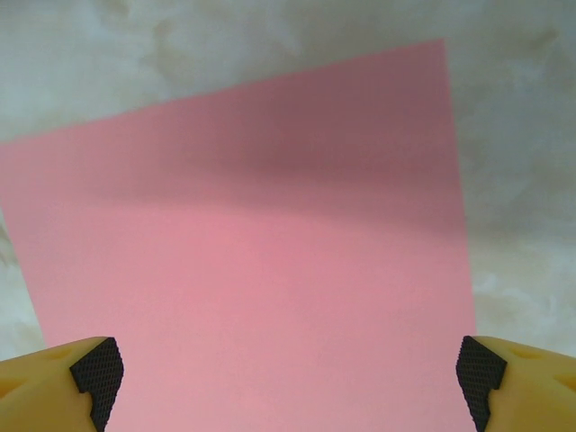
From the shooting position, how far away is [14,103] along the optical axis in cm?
15.0

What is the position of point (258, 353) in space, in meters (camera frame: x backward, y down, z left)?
(-0.156, 0.059, 0.013)

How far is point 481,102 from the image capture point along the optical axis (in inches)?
4.89

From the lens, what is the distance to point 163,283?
156 millimetres

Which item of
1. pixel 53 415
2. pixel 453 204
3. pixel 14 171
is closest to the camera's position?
pixel 53 415

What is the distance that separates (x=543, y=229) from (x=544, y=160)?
0.025 m

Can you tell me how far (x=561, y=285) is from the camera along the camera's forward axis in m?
0.132

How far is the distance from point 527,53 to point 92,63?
0.163 metres

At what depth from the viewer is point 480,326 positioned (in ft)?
0.458

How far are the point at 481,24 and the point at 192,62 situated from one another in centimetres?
10.5

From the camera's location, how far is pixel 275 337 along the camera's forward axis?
153mm

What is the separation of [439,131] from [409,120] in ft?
0.039

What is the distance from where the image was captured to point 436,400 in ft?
0.486

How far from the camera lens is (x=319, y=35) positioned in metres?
0.128

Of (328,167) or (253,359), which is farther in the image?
(253,359)

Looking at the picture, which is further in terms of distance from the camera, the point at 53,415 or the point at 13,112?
the point at 13,112

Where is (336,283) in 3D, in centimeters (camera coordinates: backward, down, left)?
(-14.5, 2.6, -2.0)

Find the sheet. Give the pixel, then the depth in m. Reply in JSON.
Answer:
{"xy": [243, 225], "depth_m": 0.146}
